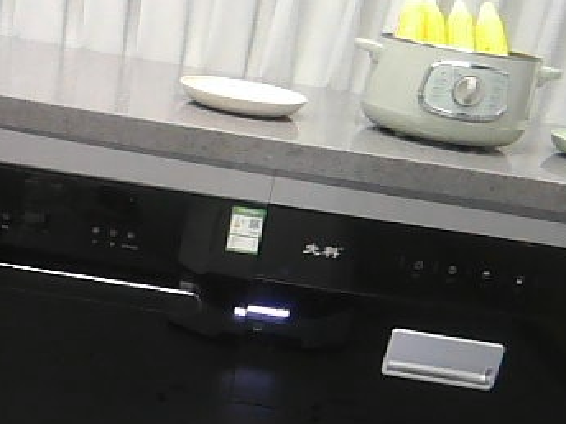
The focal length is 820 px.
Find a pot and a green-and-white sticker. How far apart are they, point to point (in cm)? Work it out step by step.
Pot: at (435, 92), depth ≈ 113.1 cm
Green-and-white sticker: at (249, 217), depth ≈ 111.4 cm
Difference across the image ≈ 31.0 cm
Depth difference = 113.1 - 111.4 = 1.7 cm
Distance = √(difference across the image² + depth difference²) = √(31.0² + 1.7²) = 31.0 cm
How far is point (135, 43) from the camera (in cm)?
163.8
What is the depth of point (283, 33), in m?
1.598
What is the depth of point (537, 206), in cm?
107.2
